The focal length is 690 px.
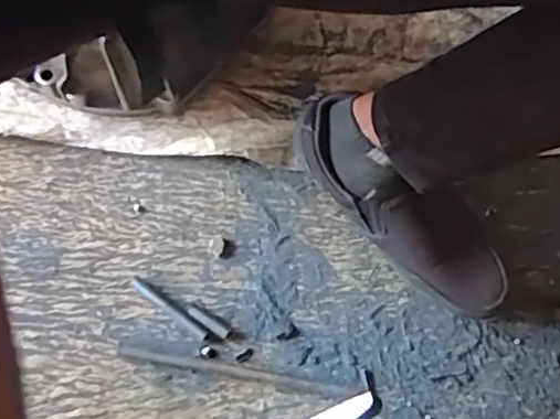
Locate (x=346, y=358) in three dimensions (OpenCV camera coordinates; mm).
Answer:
(62, 140, 642)

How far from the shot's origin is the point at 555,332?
65.0cm

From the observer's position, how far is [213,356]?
639 millimetres

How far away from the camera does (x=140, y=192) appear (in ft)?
2.31

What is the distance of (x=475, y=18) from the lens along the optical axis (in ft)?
2.50

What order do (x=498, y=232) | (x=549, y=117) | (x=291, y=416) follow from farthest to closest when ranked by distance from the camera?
1. (x=498, y=232)
2. (x=291, y=416)
3. (x=549, y=117)

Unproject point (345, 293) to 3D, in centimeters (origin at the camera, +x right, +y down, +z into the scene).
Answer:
(6.3, 8.2, 66.5)

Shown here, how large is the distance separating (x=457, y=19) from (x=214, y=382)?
0.47 m

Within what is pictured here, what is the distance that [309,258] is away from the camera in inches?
26.66

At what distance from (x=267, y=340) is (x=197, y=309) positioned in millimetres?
73

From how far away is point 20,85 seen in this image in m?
0.73

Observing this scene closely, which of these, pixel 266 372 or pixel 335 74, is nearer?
pixel 266 372

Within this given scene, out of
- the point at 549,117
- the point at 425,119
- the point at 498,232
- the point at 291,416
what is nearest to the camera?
the point at 549,117

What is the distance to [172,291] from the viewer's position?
66.2 centimetres

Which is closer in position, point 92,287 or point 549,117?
point 549,117

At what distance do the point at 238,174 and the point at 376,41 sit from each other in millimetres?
221

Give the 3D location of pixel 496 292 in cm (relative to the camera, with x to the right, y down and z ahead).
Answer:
(19.6, 7.5, 61.8)

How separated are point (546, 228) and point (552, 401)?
170 millimetres

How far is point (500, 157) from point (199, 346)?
320 mm

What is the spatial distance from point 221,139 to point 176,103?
0.215 feet

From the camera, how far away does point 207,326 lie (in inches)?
25.41

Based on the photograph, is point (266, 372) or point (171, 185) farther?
point (171, 185)

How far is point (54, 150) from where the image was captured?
28.11 inches
